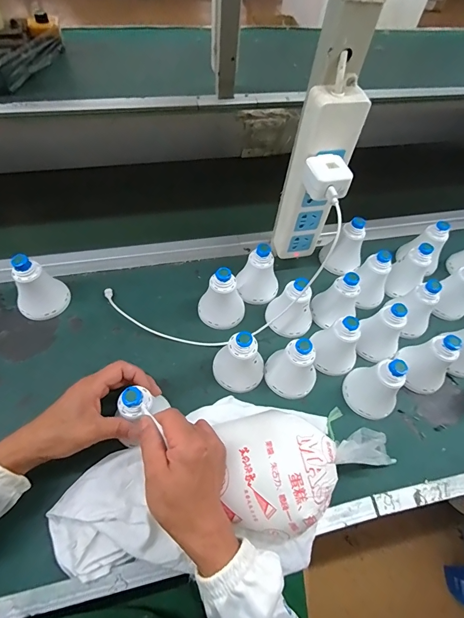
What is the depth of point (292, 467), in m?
0.313
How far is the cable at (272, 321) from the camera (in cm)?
40.7
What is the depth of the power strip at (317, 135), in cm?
42.7
